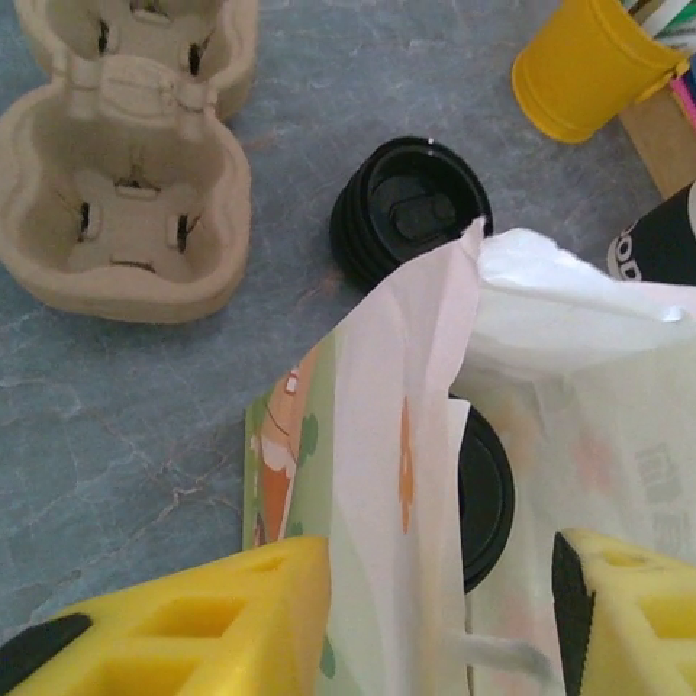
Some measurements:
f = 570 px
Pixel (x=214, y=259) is 6.2 cm above the table.
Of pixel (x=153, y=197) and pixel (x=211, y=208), pixel (x=211, y=208) is higher.
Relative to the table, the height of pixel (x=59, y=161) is 5.1 cm.
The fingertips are 24.7 cm off the table.
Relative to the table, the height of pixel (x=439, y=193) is 4.9 cm.
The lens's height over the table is 33.7 cm.
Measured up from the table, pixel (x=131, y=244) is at 2.9 cm.
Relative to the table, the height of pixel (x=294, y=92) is 0.0 cm.
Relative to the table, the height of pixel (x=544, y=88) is 2.7 cm.
